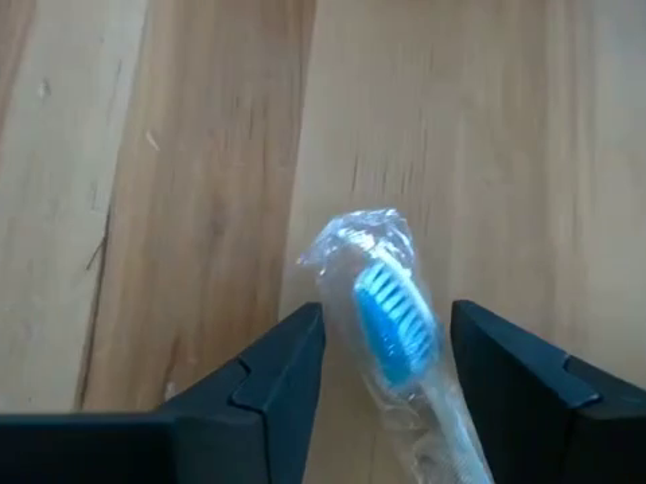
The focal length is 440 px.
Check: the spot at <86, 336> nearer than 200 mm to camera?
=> yes
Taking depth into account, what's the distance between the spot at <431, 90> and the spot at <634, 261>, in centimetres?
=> 7.1 cm
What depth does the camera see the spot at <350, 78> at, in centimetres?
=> 10.9 cm
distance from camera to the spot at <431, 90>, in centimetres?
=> 11.1 cm
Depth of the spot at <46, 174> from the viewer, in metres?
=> 0.099 m
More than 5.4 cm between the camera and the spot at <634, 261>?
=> yes
